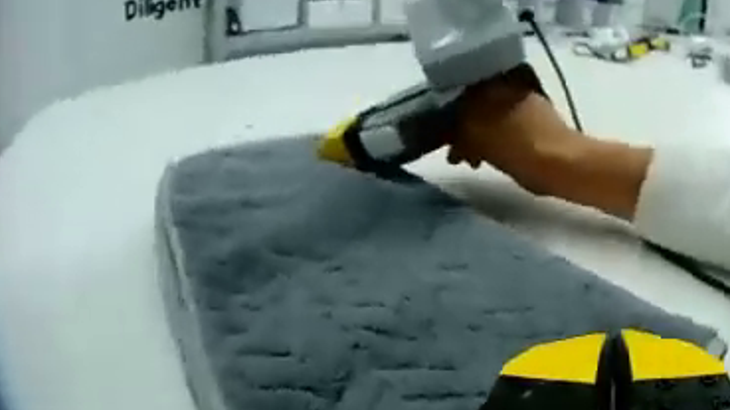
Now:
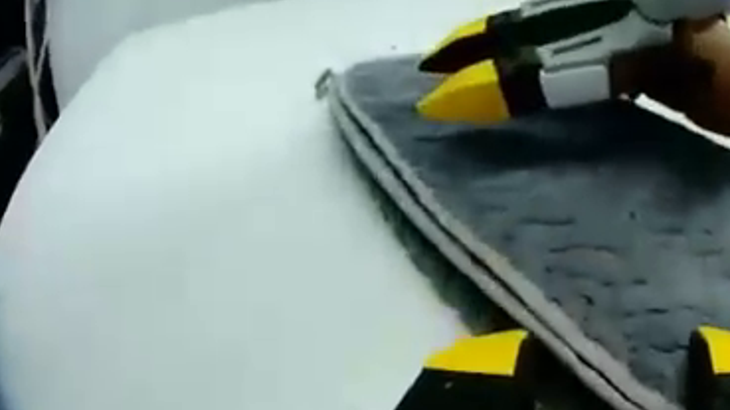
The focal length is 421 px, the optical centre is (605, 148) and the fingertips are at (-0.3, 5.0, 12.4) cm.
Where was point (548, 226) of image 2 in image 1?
[269, 358]
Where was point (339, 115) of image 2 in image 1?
[159, 213]
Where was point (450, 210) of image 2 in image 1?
[200, 332]
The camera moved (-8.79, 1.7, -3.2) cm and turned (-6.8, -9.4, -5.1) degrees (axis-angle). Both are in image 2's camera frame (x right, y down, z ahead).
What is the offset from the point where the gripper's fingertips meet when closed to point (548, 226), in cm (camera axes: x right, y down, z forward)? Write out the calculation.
In image 1: (269, 358)
Lens distortion: too large to triangulate
Estimated depth ≈ 16.2 cm
Right of the camera = (x - centre x) × depth / focal length = (548 - 605) × 16.2 / 421 = -2.2 cm
Down from the camera = (y - centre y) × depth / focal length = (226 - 148) × 16.2 / 421 = 3.0 cm
From the fingertips = (right, down, depth) - fingertips = (-2.2, 3.0, 16.2) - (-0.3, 5.0, 12.4) = (-1.9, -2.0, 3.8) cm
Between the fingers? no
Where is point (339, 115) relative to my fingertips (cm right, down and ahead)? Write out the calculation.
In image 1: (159, 213)
Lens distortion: too large to triangulate
Estimated depth ≈ 23.4 cm
Right of the camera ≈ -17.3 cm
Down from the camera ≈ -2.1 cm
From the fingertips = (right, down, depth) - fingertips = (-17.3, -2.1, 23.4) - (-0.3, 5.0, 12.4) = (-17.0, -7.1, 11.0) cm
Between the fingers? no
